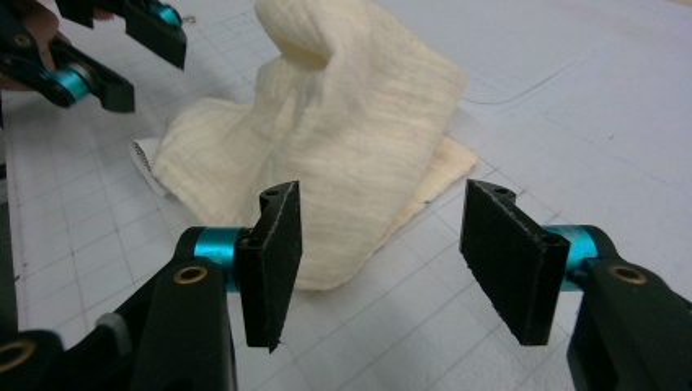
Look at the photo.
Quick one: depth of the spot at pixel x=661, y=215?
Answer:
17.2 cm
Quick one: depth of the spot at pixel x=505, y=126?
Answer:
22.1 cm
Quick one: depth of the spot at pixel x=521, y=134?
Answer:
21.5 cm
